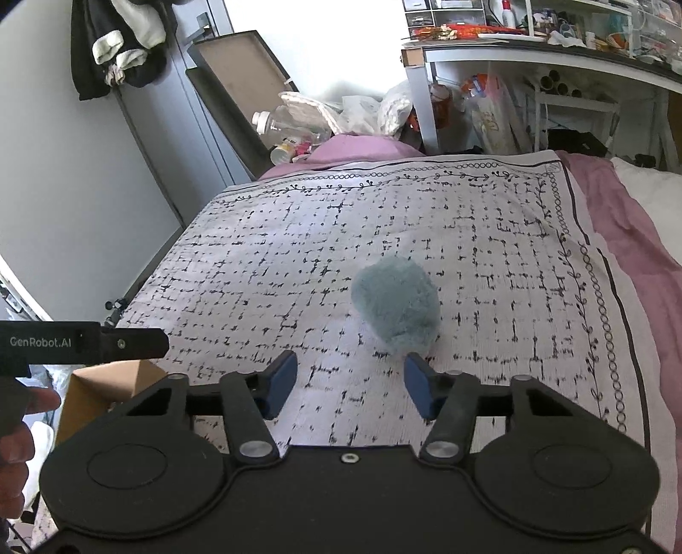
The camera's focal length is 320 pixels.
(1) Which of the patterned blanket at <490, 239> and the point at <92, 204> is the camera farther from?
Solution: The point at <92, 204>
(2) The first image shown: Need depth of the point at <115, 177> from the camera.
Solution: About 118.4 cm
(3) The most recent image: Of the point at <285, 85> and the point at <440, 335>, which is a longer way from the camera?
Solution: The point at <285, 85>
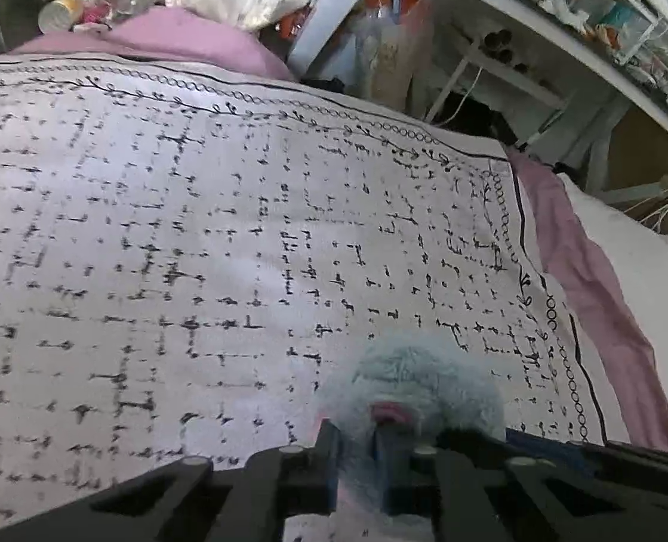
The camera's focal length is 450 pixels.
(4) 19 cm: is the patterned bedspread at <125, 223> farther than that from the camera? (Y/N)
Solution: Y
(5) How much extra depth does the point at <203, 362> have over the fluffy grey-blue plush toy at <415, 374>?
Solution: About 10.0 cm
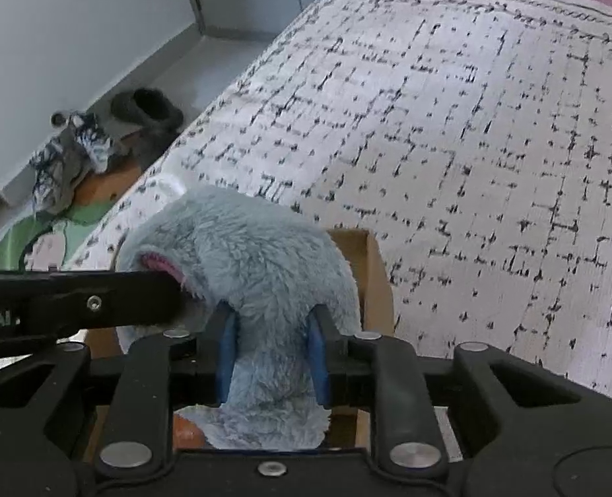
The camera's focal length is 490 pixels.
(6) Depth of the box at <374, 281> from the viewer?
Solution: About 24.3 cm
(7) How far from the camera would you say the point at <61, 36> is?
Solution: About 117.9 cm
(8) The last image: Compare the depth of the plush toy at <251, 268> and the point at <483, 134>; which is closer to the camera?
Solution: The plush toy at <251, 268>
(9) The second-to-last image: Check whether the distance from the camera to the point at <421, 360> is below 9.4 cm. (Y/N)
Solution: N
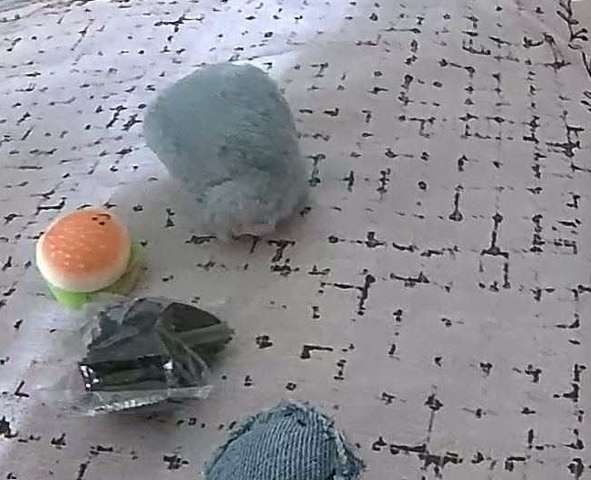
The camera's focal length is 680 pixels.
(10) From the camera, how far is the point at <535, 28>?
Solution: About 46.7 cm
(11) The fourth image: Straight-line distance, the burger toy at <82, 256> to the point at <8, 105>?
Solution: About 29.7 cm
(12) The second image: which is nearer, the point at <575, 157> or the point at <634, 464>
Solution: The point at <634, 464>
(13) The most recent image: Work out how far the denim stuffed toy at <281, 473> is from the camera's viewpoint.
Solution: About 12.7 cm
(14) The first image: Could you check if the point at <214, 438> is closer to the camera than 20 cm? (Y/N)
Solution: N
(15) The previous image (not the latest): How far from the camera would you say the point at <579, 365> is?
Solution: About 26.7 cm
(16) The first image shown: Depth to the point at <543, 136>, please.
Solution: About 80.6 cm
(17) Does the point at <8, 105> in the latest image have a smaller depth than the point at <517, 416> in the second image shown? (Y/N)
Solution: N
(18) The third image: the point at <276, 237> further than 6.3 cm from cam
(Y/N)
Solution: Y
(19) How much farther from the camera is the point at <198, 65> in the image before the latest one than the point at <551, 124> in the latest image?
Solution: 112.6 cm
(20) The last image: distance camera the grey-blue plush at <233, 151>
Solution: About 31.8 cm
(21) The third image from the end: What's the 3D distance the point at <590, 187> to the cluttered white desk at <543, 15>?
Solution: About 80.3 cm
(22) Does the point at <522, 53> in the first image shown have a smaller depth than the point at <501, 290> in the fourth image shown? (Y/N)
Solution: N
